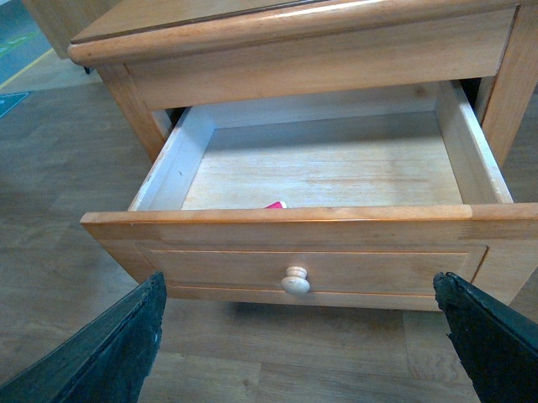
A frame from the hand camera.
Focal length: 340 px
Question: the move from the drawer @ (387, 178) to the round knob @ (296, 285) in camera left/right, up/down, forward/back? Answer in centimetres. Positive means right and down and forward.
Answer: (-11.8, 10.0, -11.4)

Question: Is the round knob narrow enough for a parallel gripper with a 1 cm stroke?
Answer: No

